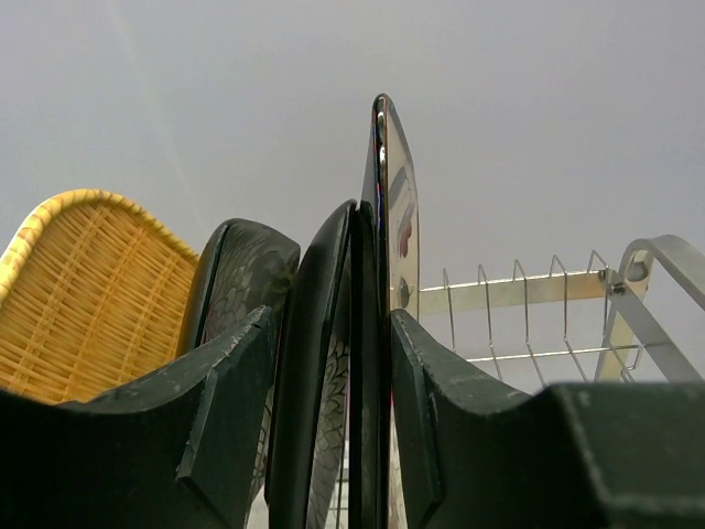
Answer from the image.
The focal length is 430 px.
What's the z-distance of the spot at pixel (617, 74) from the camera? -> About 370mm
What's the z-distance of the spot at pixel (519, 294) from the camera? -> About 362mm
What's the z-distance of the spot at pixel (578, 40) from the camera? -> About 355mm
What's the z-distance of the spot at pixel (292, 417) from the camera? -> About 144mm
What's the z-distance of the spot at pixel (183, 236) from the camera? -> About 464mm
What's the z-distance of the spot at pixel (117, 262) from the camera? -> About 284mm
